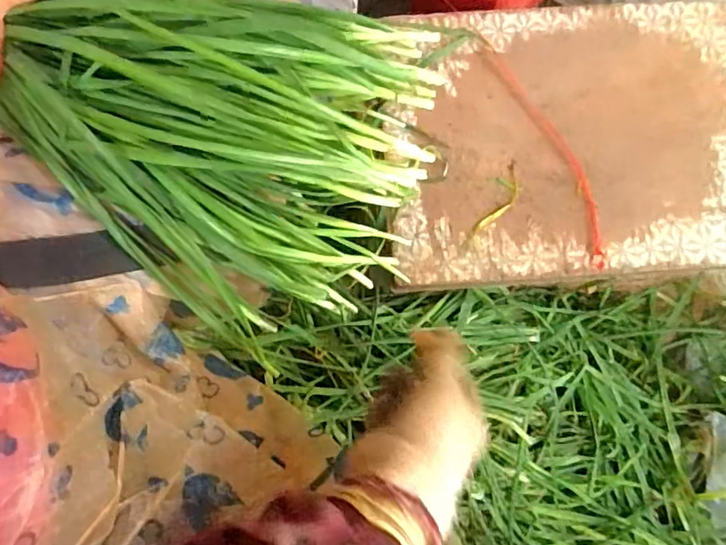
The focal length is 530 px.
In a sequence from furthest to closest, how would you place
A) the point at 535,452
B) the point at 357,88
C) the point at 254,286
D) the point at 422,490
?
the point at 535,452
the point at 254,286
the point at 357,88
the point at 422,490

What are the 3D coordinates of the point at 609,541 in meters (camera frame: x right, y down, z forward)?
(0.314, 0.341, 0.708)

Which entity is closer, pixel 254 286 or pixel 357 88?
pixel 357 88

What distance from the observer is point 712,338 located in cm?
77.5

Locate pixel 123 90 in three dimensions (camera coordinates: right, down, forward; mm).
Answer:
(-150, -114, 318)

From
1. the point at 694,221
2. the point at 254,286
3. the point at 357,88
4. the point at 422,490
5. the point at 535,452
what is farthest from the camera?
the point at 535,452

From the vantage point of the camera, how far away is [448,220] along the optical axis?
1.827ft

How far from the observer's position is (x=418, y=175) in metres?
0.347

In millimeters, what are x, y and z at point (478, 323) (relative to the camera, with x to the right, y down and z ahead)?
(136, 59, 632)

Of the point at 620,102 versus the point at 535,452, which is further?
the point at 535,452

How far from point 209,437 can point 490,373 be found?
340 mm

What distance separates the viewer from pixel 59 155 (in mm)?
340

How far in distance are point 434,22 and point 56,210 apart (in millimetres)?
453

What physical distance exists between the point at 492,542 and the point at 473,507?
0.320 feet

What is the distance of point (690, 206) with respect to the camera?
0.560 m

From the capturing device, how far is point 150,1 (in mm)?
298

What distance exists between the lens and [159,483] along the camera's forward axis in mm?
350

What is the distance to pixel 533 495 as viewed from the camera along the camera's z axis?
652mm

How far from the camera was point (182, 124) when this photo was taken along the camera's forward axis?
334 mm

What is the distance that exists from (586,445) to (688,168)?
372mm

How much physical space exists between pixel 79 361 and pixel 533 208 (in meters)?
0.443

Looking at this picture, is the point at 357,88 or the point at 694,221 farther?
the point at 694,221

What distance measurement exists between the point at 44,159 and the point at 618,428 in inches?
28.76
